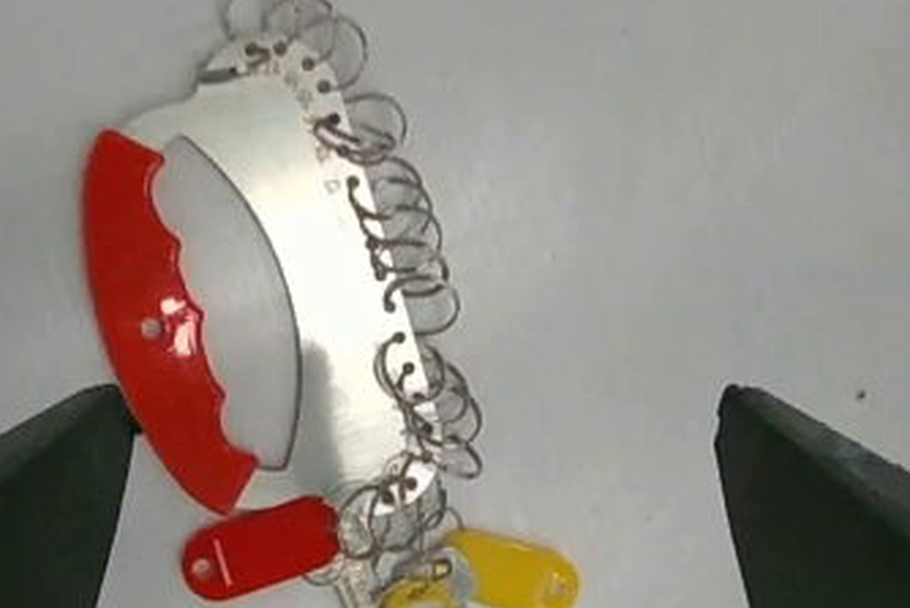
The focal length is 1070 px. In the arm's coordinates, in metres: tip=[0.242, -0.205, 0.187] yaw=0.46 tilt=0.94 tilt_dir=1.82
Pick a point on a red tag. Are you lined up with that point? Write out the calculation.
Red tag: at (252, 552)
Going straight down, the gripper lands at: (269, 354)
Error right in the picture ≈ -0.006 m
Error up in the picture ≈ -0.059 m
Picture right, in the arm's axes = (cos(yaw), sin(yaw)) = (cos(0.46), sin(0.46)) = (0.896, 0.444)
Picture up, in the arm's axes = (-sin(yaw), cos(yaw)) = (-0.444, 0.896)
Move = error right · picture right + error up · picture up = -0.006 · (0.896, 0.444) + (-0.059) · (-0.444, 0.896) = (0.021, -0.056) m
New position = tip + move = (0.242, -0.205) + (0.021, -0.056) = (0.263, -0.261) m
Length of the move = √(0.021² + (-0.056)²) = 0.060 m
Lined up (within 0.02 m)? 0.060 ≥ 0.02, so no
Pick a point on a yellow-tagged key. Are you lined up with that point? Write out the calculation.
Yellow-tagged key: at (519, 579)
Going straight down, the gripper lands at: (269, 354)
Error right in the picture ≈ 0.079 m
Error up in the picture ≈ -0.073 m
Picture right, in the arm's axes = (cos(yaw), sin(yaw)) = (cos(0.46), sin(0.46)) = (0.896, 0.444)
Picture up, in the arm's axes = (-sin(yaw), cos(yaw)) = (-0.444, 0.896)
Move = error right · picture right + error up · picture up = 0.079 · (0.896, 0.444) + (-0.073) · (-0.444, 0.896) = (0.103, -0.030) m
New position = tip + move = (0.242, -0.205) + (0.103, -0.030) = (0.345, -0.235) m
Length of the move = √(0.103² + (-0.030)²) = 0.107 m
Lined up (within 0.02 m)? 0.107 ≥ 0.02, so no
